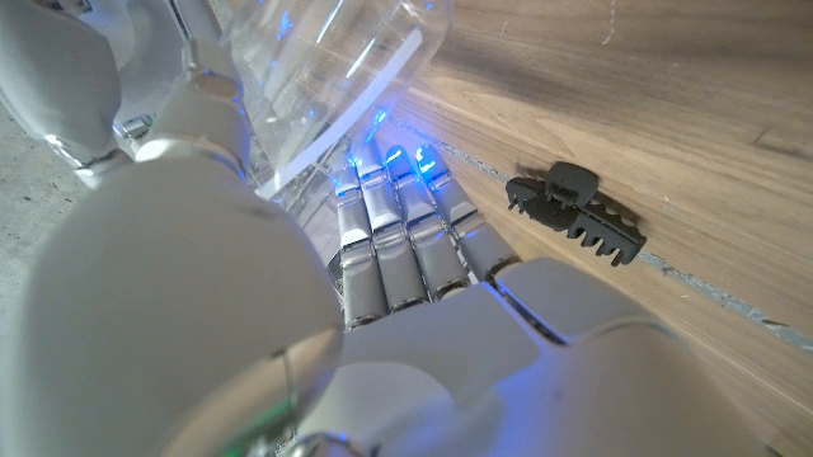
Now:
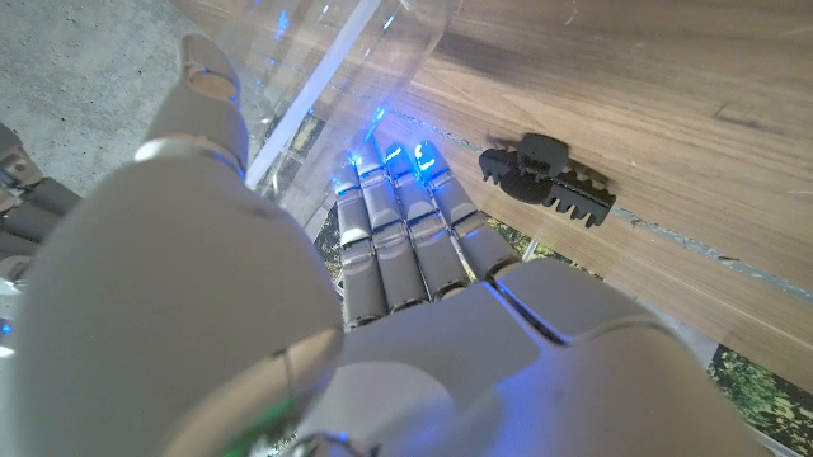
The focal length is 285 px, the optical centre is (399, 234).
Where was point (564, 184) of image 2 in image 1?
[593, 215]
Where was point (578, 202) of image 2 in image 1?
[606, 236]
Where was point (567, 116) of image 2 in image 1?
[599, 143]
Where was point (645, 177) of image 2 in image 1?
[679, 215]
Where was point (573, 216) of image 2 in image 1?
[599, 252]
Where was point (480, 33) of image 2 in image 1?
[520, 55]
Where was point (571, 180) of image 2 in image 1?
[599, 212]
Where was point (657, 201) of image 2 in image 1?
[692, 245]
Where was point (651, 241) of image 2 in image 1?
[684, 297]
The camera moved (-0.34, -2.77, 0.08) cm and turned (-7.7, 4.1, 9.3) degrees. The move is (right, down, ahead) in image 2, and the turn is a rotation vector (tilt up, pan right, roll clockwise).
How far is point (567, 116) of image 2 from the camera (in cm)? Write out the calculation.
In image 1: (599, 143)
Lens distortion: small, but non-square pixels can throw off triangulation
Depth by eye ≈ 17.5 cm
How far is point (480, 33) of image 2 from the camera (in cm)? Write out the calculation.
In image 1: (520, 55)
Lens distortion: small, but non-square pixels can throw off triangulation
Depth by eye ≈ 16.0 cm
